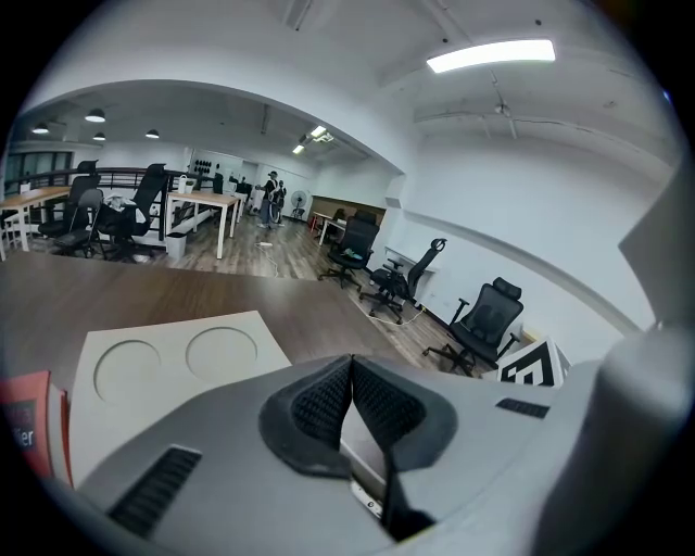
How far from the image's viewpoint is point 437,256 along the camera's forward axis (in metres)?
2.346

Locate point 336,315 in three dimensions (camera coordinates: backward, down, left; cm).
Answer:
(-37.6, 9.3, 2.6)

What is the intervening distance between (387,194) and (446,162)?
1.187 meters

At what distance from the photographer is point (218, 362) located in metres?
0.133

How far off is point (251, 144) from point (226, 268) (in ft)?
15.944

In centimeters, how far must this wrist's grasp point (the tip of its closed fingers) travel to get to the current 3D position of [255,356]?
12.7

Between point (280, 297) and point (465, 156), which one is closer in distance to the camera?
point (280, 297)

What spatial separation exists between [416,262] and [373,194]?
2.159m

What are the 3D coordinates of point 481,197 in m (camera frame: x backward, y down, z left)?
(-1.708, -1.065, -1.812)

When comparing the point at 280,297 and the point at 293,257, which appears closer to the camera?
the point at 280,297

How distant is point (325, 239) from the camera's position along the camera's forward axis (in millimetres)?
4442

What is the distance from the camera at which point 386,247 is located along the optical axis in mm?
2534

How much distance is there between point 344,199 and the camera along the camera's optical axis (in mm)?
4311

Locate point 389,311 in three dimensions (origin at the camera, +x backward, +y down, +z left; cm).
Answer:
(-212.7, 47.3, -56.7)

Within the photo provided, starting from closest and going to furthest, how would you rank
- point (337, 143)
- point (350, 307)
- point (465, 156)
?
1. point (350, 307)
2. point (465, 156)
3. point (337, 143)

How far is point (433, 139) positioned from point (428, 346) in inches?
131.78

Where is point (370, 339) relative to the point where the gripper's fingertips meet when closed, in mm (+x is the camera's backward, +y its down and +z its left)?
(-225, 83, -43)

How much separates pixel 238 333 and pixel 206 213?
14.446ft

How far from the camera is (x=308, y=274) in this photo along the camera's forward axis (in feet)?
7.500

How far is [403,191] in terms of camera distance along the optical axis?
8.562 ft

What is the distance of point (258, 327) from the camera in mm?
199

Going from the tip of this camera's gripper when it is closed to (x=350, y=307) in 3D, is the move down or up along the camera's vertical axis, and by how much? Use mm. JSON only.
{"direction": "down", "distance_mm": 31}

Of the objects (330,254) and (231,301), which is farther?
(330,254)

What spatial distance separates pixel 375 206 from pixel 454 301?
98.60 inches

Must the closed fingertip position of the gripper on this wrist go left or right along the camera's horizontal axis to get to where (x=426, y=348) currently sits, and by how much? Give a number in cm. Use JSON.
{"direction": "right", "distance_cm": 86.7}

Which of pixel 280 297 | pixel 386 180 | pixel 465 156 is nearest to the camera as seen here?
pixel 280 297

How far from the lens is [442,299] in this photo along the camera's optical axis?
2.236m
